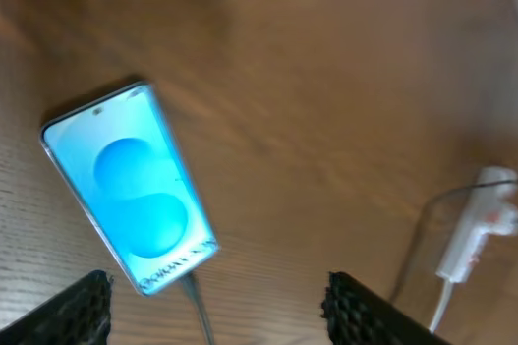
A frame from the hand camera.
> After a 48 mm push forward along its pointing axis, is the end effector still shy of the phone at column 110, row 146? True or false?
True.
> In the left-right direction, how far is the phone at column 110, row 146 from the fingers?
6.5 cm left.
